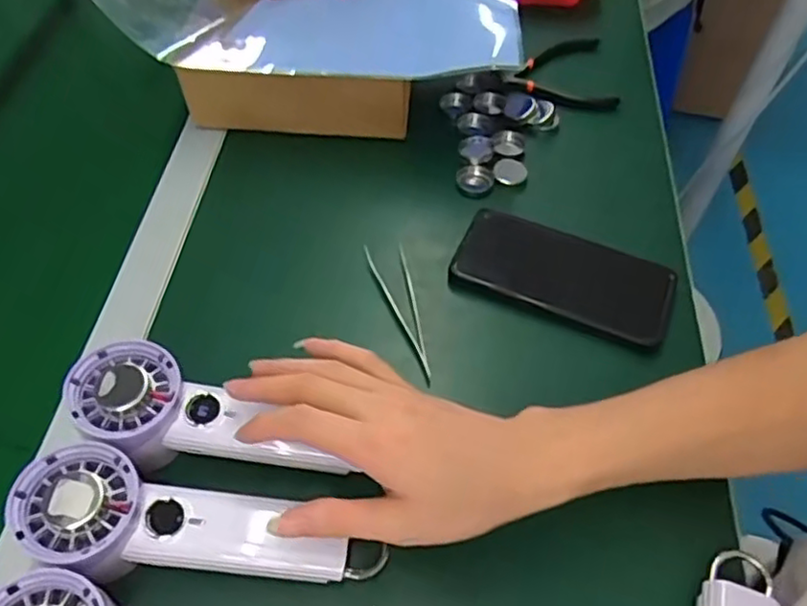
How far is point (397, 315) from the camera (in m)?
0.466
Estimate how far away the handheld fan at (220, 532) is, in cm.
35.8
